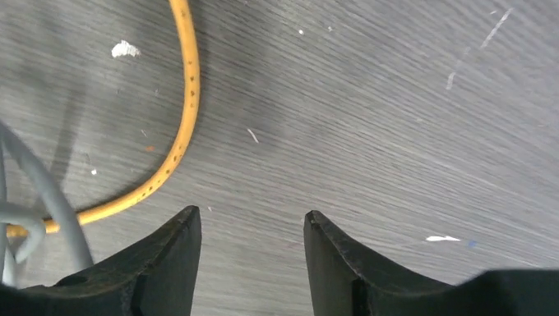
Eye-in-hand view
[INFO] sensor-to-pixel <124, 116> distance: 0.15 m
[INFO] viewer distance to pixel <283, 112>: 0.16 m
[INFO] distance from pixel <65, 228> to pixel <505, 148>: 0.24 m
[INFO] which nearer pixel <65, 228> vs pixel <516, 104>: pixel <65, 228>
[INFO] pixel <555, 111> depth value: 0.20 m
